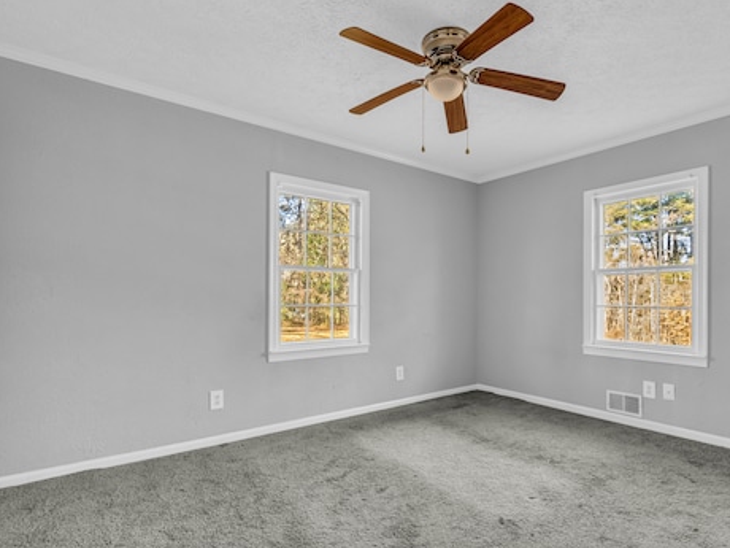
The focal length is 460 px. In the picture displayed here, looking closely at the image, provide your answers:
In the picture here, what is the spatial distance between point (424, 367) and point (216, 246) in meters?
2.46

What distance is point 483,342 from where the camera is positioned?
5.23 metres

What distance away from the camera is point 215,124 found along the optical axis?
3641 mm

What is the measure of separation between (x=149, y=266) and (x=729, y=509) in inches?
149

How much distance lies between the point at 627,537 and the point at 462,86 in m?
2.35

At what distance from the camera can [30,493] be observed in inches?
105

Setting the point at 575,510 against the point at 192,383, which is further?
the point at 192,383

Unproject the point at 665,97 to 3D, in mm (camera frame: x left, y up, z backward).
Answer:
(-2147, 1249, -3198)

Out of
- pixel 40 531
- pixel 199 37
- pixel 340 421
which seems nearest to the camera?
pixel 40 531

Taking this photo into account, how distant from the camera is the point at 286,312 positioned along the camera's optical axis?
401 centimetres

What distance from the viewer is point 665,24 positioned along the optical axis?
237 cm

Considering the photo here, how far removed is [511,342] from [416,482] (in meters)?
2.55

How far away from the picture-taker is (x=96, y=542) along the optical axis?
215cm

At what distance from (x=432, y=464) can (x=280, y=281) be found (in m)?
1.90

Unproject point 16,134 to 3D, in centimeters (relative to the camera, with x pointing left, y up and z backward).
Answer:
(203, 81, -293)

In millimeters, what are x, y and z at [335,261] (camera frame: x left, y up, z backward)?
(256, 108, -4337)

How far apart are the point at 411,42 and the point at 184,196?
1.91 metres

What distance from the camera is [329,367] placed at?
413 cm

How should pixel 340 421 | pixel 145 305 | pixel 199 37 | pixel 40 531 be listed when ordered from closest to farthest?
pixel 40 531
pixel 199 37
pixel 145 305
pixel 340 421

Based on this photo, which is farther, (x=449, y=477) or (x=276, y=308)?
(x=276, y=308)

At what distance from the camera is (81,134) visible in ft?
10.3

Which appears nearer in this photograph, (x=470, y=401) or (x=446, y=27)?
(x=446, y=27)

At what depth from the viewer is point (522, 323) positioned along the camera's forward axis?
478cm
